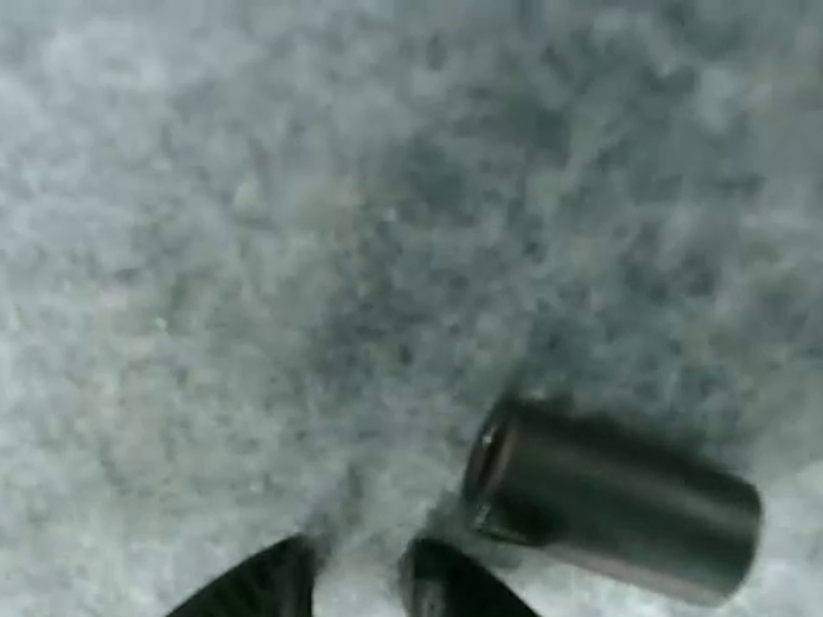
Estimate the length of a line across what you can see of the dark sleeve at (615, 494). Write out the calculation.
Actual size ≈ 2.3 cm
Opposite edges: (591, 571), (636, 430)
Size in pixels = sqrt((636 - 591)^2 + (571 - 430)^2) = 148 px
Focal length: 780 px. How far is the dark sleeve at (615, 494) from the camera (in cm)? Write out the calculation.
Depth = focal length * actual size / size in pixels = 780 * 2.3 / 148 = 12.1 cm
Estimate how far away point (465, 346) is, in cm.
12.1
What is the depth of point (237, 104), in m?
0.109
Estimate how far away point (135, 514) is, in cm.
14.2
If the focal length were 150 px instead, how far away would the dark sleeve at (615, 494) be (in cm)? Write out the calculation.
Depth = focal length * actual size / size in pixels = 150 * 2.3 / 148 = 2.3 cm
